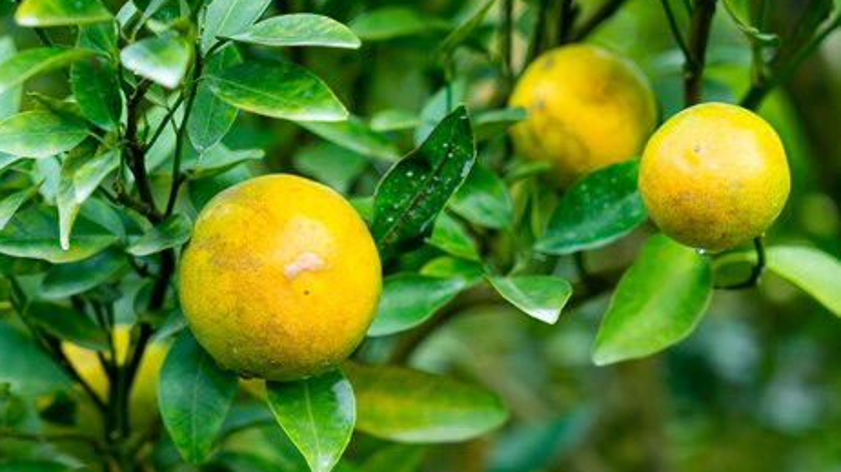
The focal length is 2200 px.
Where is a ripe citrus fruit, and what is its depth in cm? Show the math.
Pixel: (279, 277)
Opposite edges: (275, 379), (283, 175)
Apparent size = sqrt((283 - 275)^2 + (379 - 175)^2) = 204 px
Actual size: about 5.7 cm
Distance from the camera = focal length * actual size / apparent size = 2200 * 5.7 / 204 = 61.5 cm
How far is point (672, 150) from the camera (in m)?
0.626
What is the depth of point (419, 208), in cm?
66.8
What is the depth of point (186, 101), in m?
0.657
